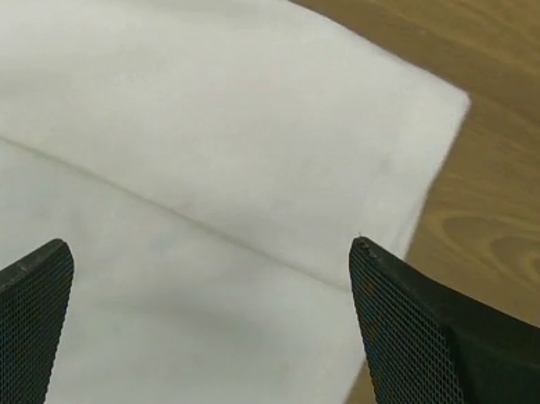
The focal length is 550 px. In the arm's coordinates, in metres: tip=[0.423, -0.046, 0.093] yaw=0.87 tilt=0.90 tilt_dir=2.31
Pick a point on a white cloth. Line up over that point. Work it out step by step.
White cloth: pixel (14, 74)
Where the gripper would land: (185, 231)
Gap right in the image ~ -0.066 m
Gap up in the image ~ 0.063 m
Image right, in the arm's axes = (cos(yaw), sin(yaw)) = (cos(0.87), sin(0.87)) = (0.645, 0.764)
Image up, in the arm's axes = (-sin(yaw), cos(yaw)) = (-0.764, 0.645)
Move = gap right * image right + gap up * image up = -0.066 * (0.645, 0.764) + 0.063 * (-0.764, 0.645) = (-0.091, -0.010) m
New position = tip + move = (0.423, -0.046) + (-0.091, -0.010) = (0.332, -0.056) m
Distance to move = sqrt((-0.091)**2 + (-0.010)**2) = 0.092 m
Already lined up (within 0.02 m)? 0.092 >= 0.02, so no
